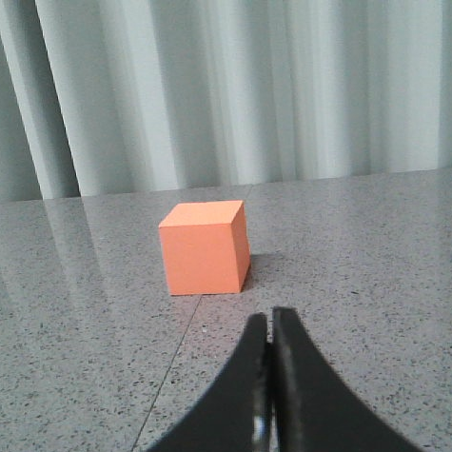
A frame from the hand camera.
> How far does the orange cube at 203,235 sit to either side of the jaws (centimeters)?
5.4 cm to the left
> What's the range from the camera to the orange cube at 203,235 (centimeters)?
37.2 cm
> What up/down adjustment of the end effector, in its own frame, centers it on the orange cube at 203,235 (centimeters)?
7.3 cm down
